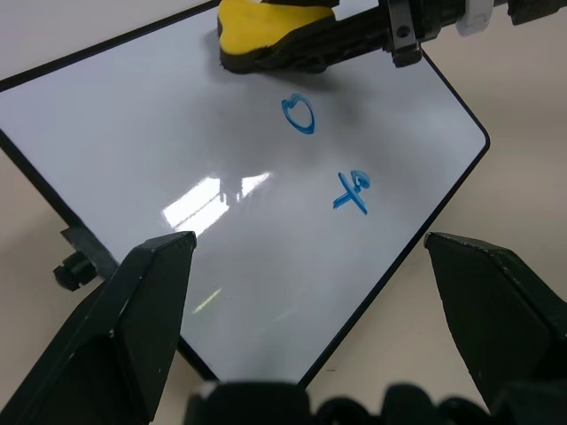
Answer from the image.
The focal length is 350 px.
Seen from the camera, which is farther off, the glossy white whiteboard @ (159, 141) or the point at (299, 216)?
A: the point at (299, 216)
B: the glossy white whiteboard @ (159, 141)
A
In terms of distance to the camera, which is greater: the point at (533, 313) or the point at (329, 282)?
A: the point at (533, 313)
B: the point at (329, 282)
B
The point at (246, 162) or the point at (471, 263): which one is nearer the camera?
A: the point at (246, 162)
B: the point at (471, 263)
B
Work out how far the glossy white whiteboard @ (159, 141) is from the point at (317, 112).
A: 0.10 meters
B: 0.06 meters
A
In terms of depth, which comes first from the camera: the point at (124, 365) or the point at (317, 112)?
A: the point at (317, 112)
B: the point at (124, 365)
B
What's the straight distance from the point at (299, 216) over to the point at (246, 162)?
A: 0.08 meters
B: 0.04 meters
C: 0.01 meters
D: 0.02 meters
B
